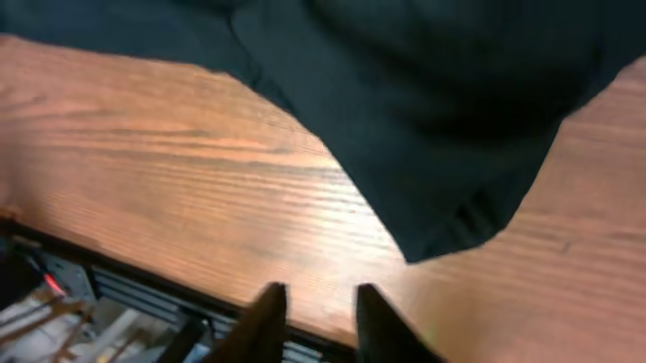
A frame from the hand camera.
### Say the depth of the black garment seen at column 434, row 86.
0.195m.

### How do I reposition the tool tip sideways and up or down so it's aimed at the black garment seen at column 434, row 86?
Right by 0.068m and up by 0.041m.

